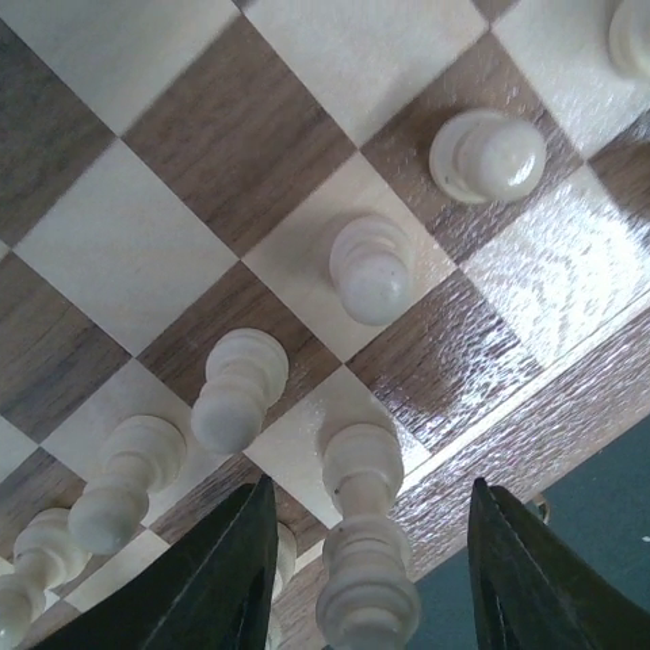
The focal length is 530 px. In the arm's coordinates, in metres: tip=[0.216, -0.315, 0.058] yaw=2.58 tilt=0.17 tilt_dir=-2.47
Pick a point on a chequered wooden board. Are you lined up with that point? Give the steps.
Chequered wooden board: pixel (155, 163)
Spot straight below the gripper: (375, 512)
Offset right in the image ≈ -0.039 m
Offset up in the image ≈ 0.060 m
Image right, in the arm's axes = (cos(yaw), sin(yaw)) = (cos(2.58), sin(2.58)) = (-0.846, 0.533)
Image up, in the arm's axes = (-sin(yaw), cos(yaw)) = (-0.533, -0.846)
Move = offset right × image right + offset up × image up = -0.039 × (-0.846, 0.533) + 0.060 × (-0.533, -0.846) = (0.001, -0.072) m
New position = tip + move = (0.216, -0.315) + (0.001, -0.072) = (0.217, -0.387) m
Length of the move = √(0.001² + (-0.072)²) = 0.072 m
Lined up (within 0.02 m)? 0.072 ≥ 0.02, so no
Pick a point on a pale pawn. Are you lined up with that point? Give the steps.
Pale pawn: pixel (142, 457)
Spot straight below the gripper: (375, 512)
Offset right in the image ≈ -0.045 m
Offset up in the image ≈ 0.005 m
Image right, in the arm's axes = (cos(yaw), sin(yaw)) = (cos(2.58), sin(2.58)) = (-0.846, 0.533)
Image up, in the arm's axes = (-sin(yaw), cos(yaw)) = (-0.533, -0.846)
Move = offset right × image right + offset up × image up = -0.045 × (-0.846, 0.533) + 0.005 × (-0.533, -0.846) = (0.035, -0.028) m
New position = tip + move = (0.216, -0.315) + (0.035, -0.028) = (0.251, -0.343) m
Length of the move = √(0.035² + (-0.028)²) = 0.045 m
Lined up (within 0.02 m)? 0.045 ≥ 0.02, so no
